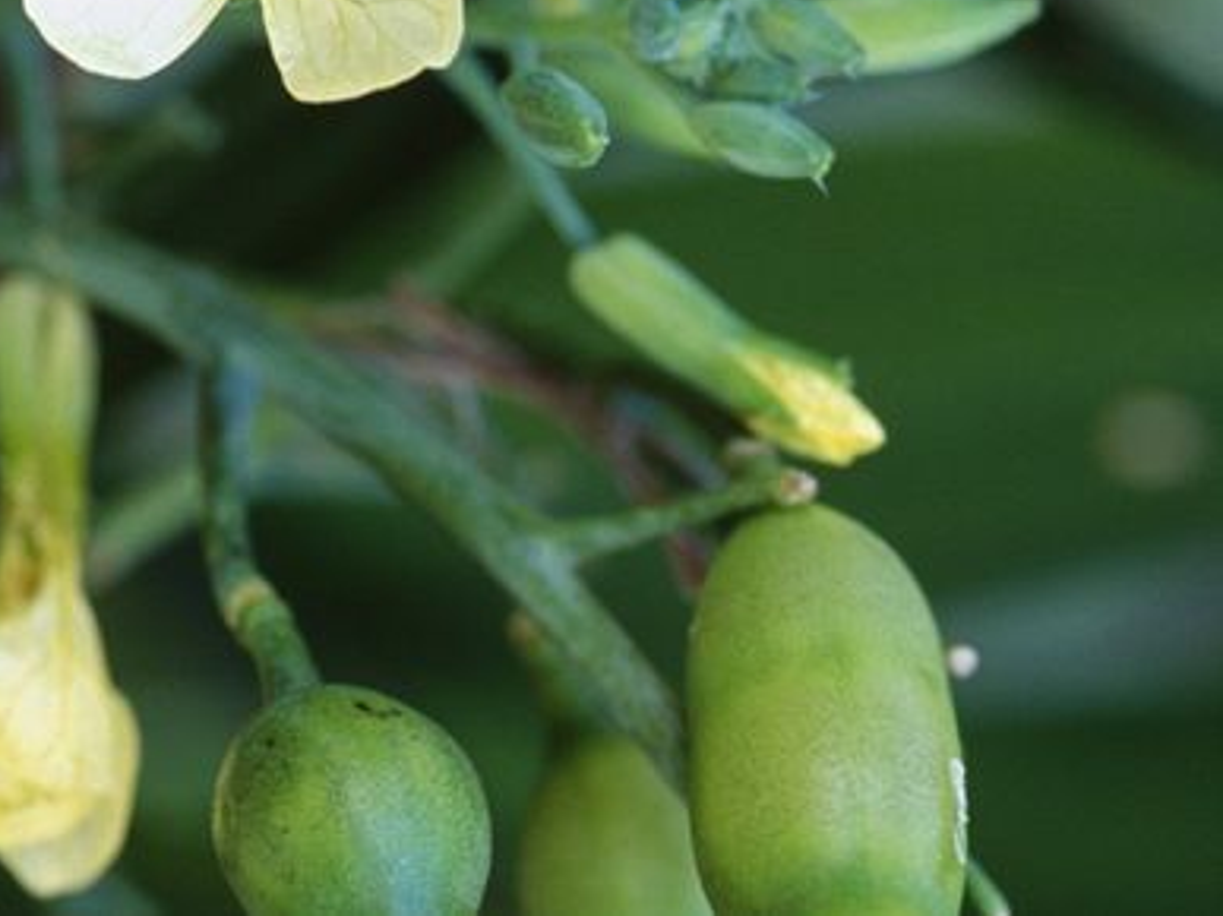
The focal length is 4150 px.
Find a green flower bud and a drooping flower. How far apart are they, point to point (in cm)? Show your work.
Green flower bud: pixel (725, 352), depth: about 16.5 cm
Drooping flower: pixel (36, 630), depth: about 16.6 cm
Offset in the image plane: about 3.0 cm
Depth offset = 16.6 - 16.5 = 0.1 cm
Total distance = sqrt(offset in the image plane^2 + depth offset^2) = sqrt(3.0^2 + 0.1^2) = 3.0 cm
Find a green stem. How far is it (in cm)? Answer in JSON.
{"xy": [235, 541], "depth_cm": 16.0}
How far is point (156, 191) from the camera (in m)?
0.22
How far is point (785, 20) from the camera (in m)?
0.16
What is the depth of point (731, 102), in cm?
15.8
